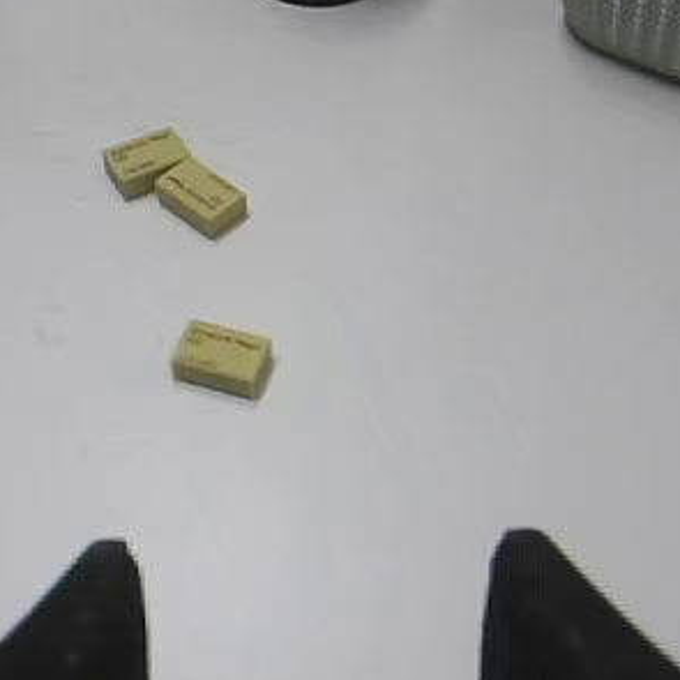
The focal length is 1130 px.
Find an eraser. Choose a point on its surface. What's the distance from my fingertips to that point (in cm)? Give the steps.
Where the fingertips would meet: at (321, 628), depth ≈ 12.1 cm
Eraser: at (217, 358), depth ≈ 38.5 cm
Ahead = object depth - fingertip depth = 38.5 - 12.1 = 26.4 cm
Right of the fingertips ≈ -3.8 cm
Down from the fingertips ≈ -3.7 cm
Straight-line distance = √(ahead² + right² + down²) = √(26.4² + (-3.8)² + (-3.7)²) = 26.9 cm
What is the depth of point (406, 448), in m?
0.377
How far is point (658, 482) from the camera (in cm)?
37.1
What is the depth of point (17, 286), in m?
0.415
